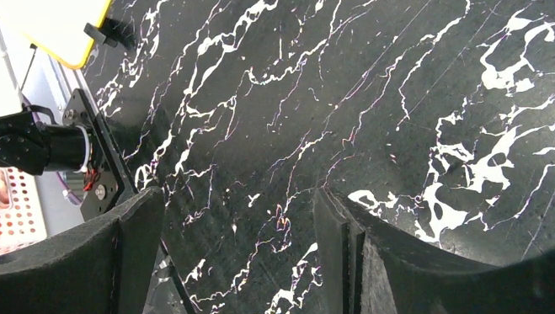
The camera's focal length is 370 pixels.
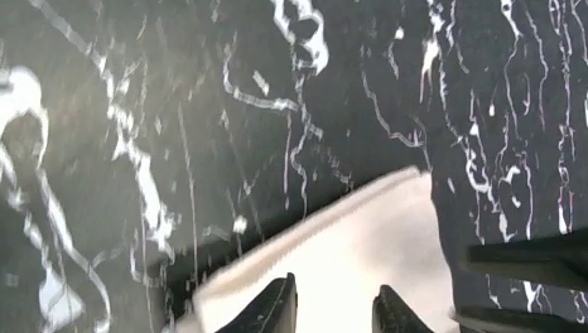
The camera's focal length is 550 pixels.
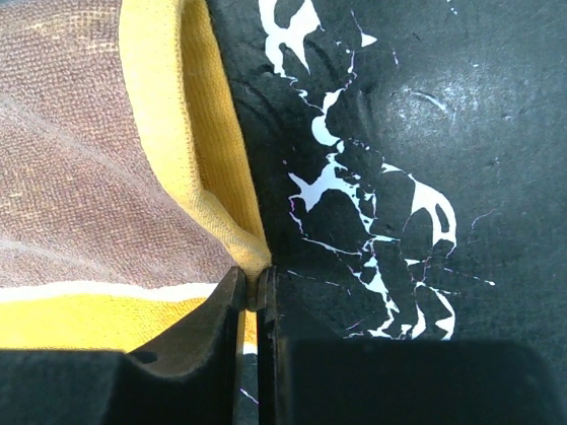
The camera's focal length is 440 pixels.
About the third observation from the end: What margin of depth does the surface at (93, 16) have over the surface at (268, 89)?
5.2 in
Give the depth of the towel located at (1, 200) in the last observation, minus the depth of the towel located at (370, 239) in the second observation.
-4.9 in
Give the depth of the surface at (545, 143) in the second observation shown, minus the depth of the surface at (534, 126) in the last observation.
9.9 in
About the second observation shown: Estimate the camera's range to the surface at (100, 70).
8.4 in
